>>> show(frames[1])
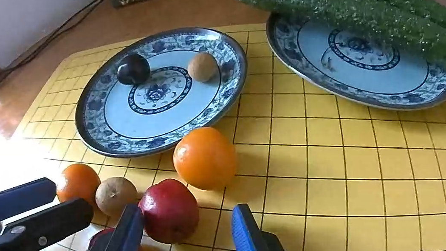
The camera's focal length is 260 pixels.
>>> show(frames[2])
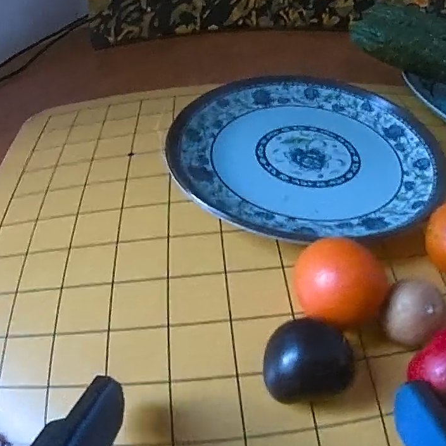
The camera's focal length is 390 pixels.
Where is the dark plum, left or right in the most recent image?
right

